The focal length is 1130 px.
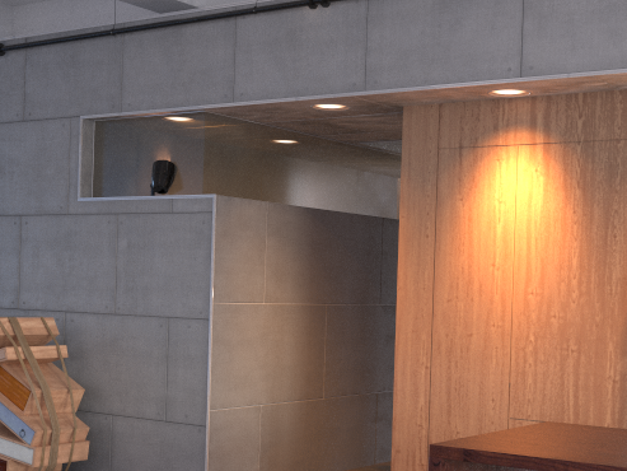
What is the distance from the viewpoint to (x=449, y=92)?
21.6ft

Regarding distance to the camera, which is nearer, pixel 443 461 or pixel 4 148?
pixel 443 461

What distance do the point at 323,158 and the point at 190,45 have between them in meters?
1.60

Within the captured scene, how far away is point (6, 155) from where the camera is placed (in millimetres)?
8544

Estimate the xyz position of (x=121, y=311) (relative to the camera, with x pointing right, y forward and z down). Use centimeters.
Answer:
(-132, 777, 52)

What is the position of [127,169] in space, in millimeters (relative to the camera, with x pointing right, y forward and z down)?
(-1299, 7952, -454)

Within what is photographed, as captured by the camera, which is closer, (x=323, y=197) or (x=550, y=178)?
(x=550, y=178)

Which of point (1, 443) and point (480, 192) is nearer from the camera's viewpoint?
point (480, 192)

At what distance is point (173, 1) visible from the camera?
7.78 m

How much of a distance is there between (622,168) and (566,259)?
1.95ft

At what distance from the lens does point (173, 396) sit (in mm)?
7452

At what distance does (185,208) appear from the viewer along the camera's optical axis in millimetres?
7481

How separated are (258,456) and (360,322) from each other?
1.54m

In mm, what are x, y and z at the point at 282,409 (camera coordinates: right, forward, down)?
(-216, 7933, 1232)

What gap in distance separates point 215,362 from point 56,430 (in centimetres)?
112

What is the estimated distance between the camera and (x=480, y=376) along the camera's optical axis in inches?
264

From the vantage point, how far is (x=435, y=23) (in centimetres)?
646

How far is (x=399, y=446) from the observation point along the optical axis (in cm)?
698

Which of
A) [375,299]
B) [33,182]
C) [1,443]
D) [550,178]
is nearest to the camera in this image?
[550,178]

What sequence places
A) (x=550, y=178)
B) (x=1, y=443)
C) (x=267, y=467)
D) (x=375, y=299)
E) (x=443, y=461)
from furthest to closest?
(x=375, y=299) > (x=267, y=467) > (x=1, y=443) > (x=550, y=178) > (x=443, y=461)

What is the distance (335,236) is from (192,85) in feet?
5.51

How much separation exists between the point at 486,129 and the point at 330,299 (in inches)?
85.9

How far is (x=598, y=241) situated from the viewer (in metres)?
6.32
